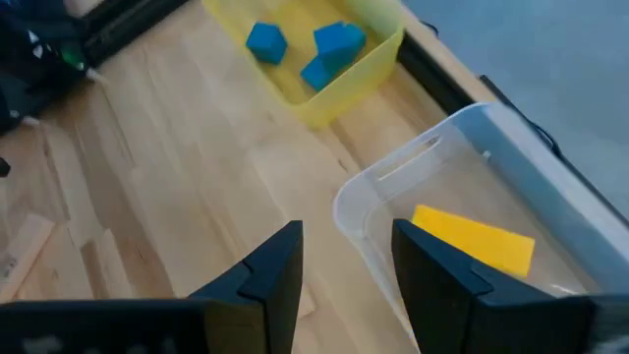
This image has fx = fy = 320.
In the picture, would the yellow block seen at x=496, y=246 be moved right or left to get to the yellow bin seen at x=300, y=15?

Left.

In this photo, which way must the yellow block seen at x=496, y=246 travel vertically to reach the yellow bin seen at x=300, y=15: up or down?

Up.

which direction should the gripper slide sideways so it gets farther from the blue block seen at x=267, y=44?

Right.

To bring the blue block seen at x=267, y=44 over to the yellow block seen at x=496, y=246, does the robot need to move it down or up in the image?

Down.

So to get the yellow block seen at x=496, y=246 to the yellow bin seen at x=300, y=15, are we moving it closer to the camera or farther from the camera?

Farther.

